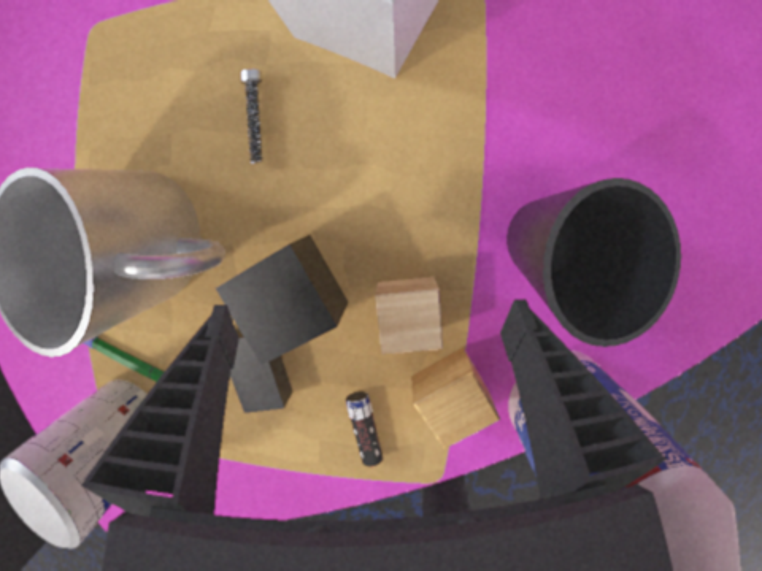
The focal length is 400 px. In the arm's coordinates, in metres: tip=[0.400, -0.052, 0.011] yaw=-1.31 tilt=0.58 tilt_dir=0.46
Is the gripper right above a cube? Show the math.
Cube: at (284, 300)
Going straight down, the gripper lands at: (381, 277)
Error right in the image ≈ -0.043 m
Error up in the image ≈ -0.002 m
Image right, in the arm's axes = (cos(yaw), sin(yaw)) = (cos(-1.31), sin(-1.31)) = (0.258, -0.966)
Image up, in the arm's axes = (-sin(yaw), cos(yaw)) = (0.966, 0.258)
Move = error right × image right + error up × image up = -0.043 × (0.258, -0.966) + (-0.002) × (0.966, 0.258) = (-0.013, 0.041) m
New position = tip + move = (0.400, -0.052) + (-0.013, 0.041) = (0.387, -0.011) m
Length of the move = √((-0.013)² + 0.041²) = 0.043 m
Lined up (within 0.02 m)? 0.043 ≥ 0.02, so no
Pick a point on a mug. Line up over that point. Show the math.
Mug: at (110, 229)
Going straight down, the gripper lands at: (381, 277)
Error right in the image ≈ -0.111 m
Error up in the image ≈ 0.037 m
Image right, in the arm's axes = (cos(yaw), sin(yaw)) = (cos(-1.31), sin(-1.31)) = (0.258, -0.966)
Image up, in the arm's axes = (-sin(yaw), cos(yaw)) = (0.966, 0.258)
Move = error right × image right + error up × image up = -0.111 × (0.258, -0.966) + 0.037 × (0.966, 0.258) = (0.007, 0.117) m
New position = tip + move = (0.400, -0.052) + (0.007, 0.117) = (0.407, 0.065) m
Length of the move = √(0.007² + 0.117²) = 0.117 m
Lined up before moving (within 0.02 m)? 0.117 ≥ 0.02, so no
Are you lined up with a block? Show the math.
Block: at (408, 316)
Going straight down, the gripper lands at: (381, 277)
Error right in the image ≈ 0.014 m
Error up in the image ≈ -0.013 m
Image right, in the arm's axes = (cos(yaw), sin(yaw)) = (cos(-1.31), sin(-1.31)) = (0.258, -0.966)
Image up, in the arm's axes = (-sin(yaw), cos(yaw)) = (0.966, 0.258)
Move = error right × image right + error up × image up = 0.014 × (0.258, -0.966) + (-0.013) × (0.966, 0.258) = (-0.009, -0.017) m
New position = tip + move = (0.400, -0.052) + (-0.009, -0.017) = (0.391, -0.069) m
Length of the move = √((-0.009)² + (-0.017)²) = 0.019 m
Lined up (within 0.02 m)? 0.019 < 0.02, so yes
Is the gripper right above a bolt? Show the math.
Bolt: at (253, 111)
Going straight down, the gripper lands at: (381, 277)
Error right in the image ≈ -0.070 m
Error up in the image ≈ 0.095 m
Image right, in the arm's axes = (cos(yaw), sin(yaw)) = (cos(-1.31), sin(-1.31)) = (0.258, -0.966)
Image up, in the arm's axes = (-sin(yaw), cos(yaw)) = (0.966, 0.258)
Move = error right × image right + error up × image up = -0.070 × (0.258, -0.966) + 0.095 × (0.966, 0.258) = (0.074, 0.092) m
New position = tip + move = (0.400, -0.052) + (0.074, 0.092) = (0.474, 0.040) m
Length of the move = √(0.074² + 0.092²) = 0.118 m
Lined up (within 0.02 m)? 0.118 ≥ 0.02, so no
